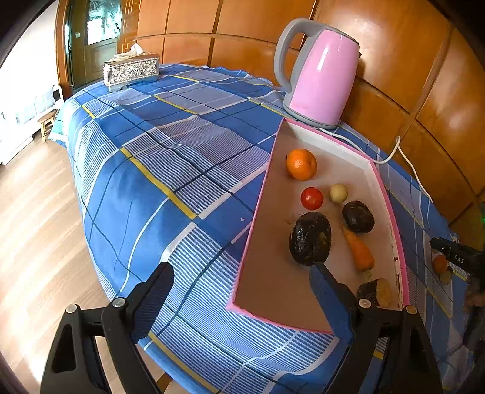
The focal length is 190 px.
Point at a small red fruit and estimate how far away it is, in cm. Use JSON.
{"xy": [312, 197], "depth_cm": 18.8}
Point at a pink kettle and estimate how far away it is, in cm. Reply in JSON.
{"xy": [319, 86], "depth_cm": 29.6}
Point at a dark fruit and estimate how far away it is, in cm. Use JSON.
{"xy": [310, 237], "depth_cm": 14.3}
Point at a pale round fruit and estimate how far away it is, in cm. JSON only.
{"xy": [339, 192], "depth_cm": 20.6}
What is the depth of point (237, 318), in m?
0.136
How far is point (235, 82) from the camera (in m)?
0.473
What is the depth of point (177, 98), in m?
0.345
